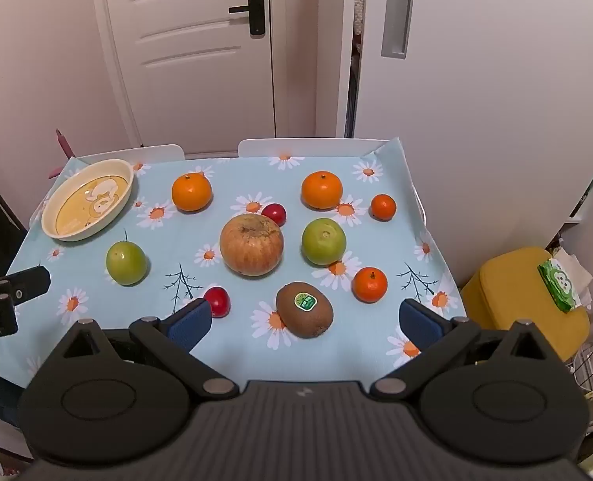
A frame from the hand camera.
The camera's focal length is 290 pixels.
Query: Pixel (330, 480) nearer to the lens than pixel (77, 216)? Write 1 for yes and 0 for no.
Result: 1
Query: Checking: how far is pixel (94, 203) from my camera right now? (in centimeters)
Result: 43.0 centimeters
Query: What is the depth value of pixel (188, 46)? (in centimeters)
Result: 102.1 centimeters
